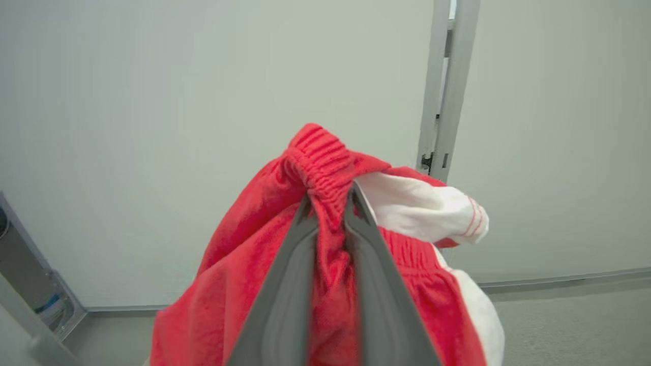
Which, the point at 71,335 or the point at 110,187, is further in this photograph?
the point at 71,335

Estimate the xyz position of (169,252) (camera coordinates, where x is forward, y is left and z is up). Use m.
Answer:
(0.625, 0.401, -0.197)

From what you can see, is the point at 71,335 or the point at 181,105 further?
the point at 71,335

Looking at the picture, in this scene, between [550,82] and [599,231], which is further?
[599,231]

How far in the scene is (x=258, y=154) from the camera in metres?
0.518

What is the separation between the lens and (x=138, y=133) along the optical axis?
492 mm

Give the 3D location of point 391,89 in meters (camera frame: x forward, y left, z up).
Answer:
(0.468, -0.124, 0.164)

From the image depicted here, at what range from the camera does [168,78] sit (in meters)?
0.449

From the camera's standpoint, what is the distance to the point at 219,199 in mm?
561

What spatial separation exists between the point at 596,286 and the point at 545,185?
42.2cm

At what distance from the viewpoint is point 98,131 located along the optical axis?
19.13 inches

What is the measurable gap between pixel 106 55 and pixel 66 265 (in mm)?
594

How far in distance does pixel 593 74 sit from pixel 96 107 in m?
0.968

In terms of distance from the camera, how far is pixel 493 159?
0.530 m

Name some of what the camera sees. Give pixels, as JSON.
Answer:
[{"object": "gathered elastic waistband", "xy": [318, 152]}, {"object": "garment", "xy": [244, 265]}]

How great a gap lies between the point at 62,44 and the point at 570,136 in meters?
1.009

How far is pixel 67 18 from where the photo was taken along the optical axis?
399 millimetres

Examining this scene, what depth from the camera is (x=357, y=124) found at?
0.495 metres
